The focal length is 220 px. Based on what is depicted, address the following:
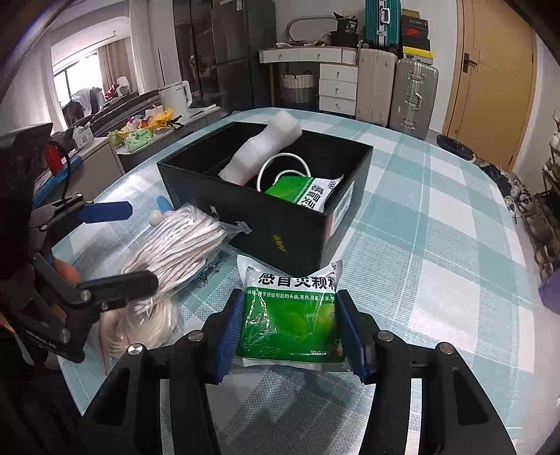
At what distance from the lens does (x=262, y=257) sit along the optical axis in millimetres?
178

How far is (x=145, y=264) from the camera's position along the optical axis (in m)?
0.123

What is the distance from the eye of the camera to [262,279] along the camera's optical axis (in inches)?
4.77

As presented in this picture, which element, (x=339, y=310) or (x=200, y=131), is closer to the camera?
(x=339, y=310)

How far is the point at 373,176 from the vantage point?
27.9 cm

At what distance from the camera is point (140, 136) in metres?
0.671

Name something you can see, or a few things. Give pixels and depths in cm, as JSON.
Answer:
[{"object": "green medicine packet", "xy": [291, 314], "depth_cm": 11.0}, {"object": "box", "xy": [280, 224], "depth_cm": 13.7}, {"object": "kettle", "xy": [175, 95], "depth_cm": 80.5}]

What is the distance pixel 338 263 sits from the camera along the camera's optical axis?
134 millimetres

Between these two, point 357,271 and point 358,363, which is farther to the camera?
point 357,271

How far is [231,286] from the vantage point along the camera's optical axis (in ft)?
0.553

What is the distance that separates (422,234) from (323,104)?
193.8cm

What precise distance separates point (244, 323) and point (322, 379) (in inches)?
2.61

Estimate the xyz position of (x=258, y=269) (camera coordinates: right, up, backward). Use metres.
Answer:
(-0.020, -0.017, -0.132)

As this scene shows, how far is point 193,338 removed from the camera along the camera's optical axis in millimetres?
74

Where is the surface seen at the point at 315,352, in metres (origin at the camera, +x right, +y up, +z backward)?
(0.013, -0.057, -0.101)

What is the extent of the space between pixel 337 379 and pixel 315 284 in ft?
0.227

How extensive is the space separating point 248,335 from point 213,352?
35 mm

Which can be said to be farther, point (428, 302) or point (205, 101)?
point (205, 101)
